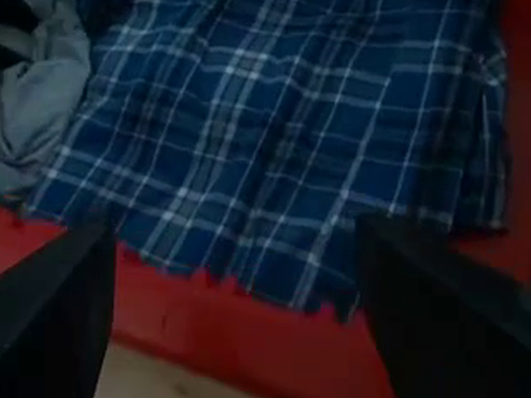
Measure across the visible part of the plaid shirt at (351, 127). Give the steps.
True size ≈ 27.2 cm
Opposite edges: (91, 82), (507, 155)
Size in pixels = √((507 - 91)² + (155 - 82)²) = 422 px
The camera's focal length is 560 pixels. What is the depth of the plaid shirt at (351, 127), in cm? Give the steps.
Depth = focal length × true size / size in pixels = 560 × 27.2 / 422 = 36.1 cm
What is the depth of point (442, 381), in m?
0.08
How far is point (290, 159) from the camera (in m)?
0.34
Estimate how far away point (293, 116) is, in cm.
35.5
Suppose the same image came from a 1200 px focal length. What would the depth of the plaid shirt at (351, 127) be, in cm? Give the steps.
Depth = focal length × true size / size in pixels = 1200 × 27.2 / 422 = 77.3 cm
